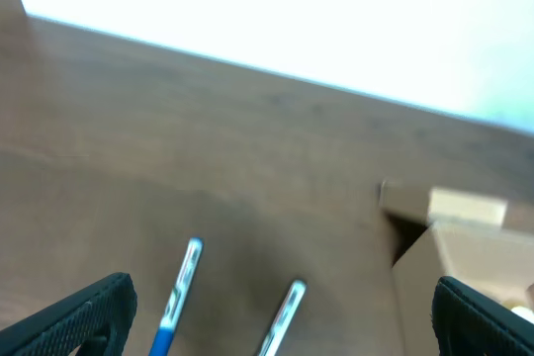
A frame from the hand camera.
Query: Which gripper-frame move puts the fingers right at the blue pen at pixel <163, 339>? Use a full sentence.
Result: My fingers reach the blue pen at pixel <163, 339> once I move 4.2 inches to the left, 7.4 inches down and 4.9 inches forward.
Query: What's the camera's distance to the marker at pixel <286, 311>? Use a full sentence.
Result: Relative to the camera, the marker at pixel <286, 311> sits at a depth of 12.9 inches.
Query: In the left-right direction, how far is the marker at pixel <286, 311> from the fingers? Use a full sentence.
Result: Compared with the fingertips, the marker at pixel <286, 311> sits off to the side by 0.2 inches to the right.
